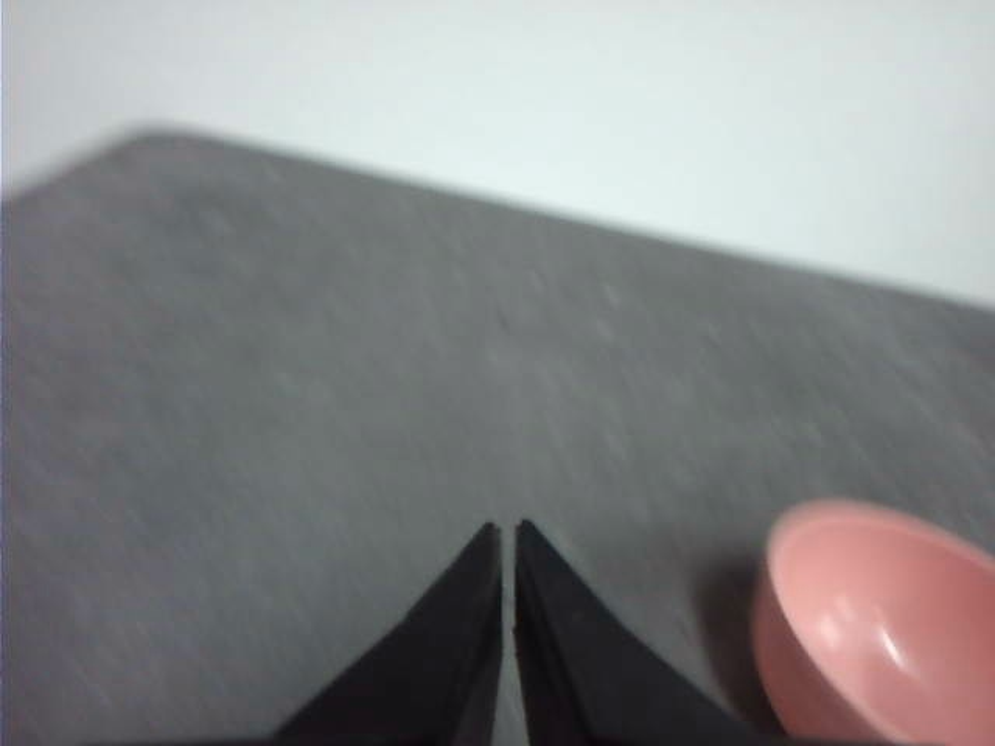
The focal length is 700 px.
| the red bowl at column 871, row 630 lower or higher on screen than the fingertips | Lower. |
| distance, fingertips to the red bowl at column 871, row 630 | 23.0 centimetres. |
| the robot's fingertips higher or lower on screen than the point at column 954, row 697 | Higher. |
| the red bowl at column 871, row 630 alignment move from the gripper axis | 14.5 centimetres right and 12.6 centimetres down. |
